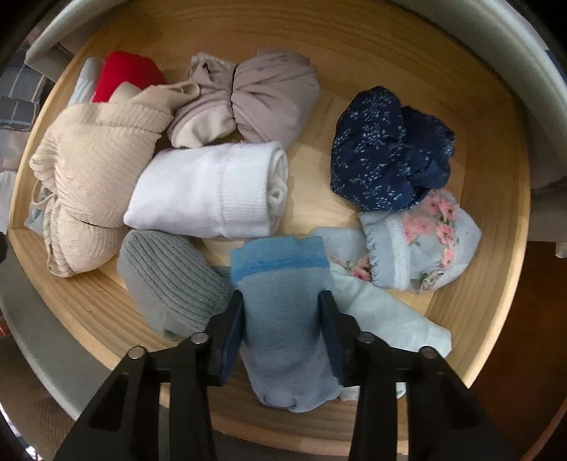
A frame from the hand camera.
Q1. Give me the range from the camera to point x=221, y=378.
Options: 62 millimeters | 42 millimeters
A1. 62 millimeters

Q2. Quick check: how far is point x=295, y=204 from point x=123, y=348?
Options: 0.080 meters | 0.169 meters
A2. 0.169 meters

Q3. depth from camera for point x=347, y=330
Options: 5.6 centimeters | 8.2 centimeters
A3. 8.2 centimeters

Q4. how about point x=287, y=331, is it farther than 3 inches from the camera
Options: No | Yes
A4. Yes

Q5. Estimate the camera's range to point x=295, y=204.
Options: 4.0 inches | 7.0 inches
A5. 7.0 inches

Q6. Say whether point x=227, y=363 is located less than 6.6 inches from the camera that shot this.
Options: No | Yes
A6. Yes

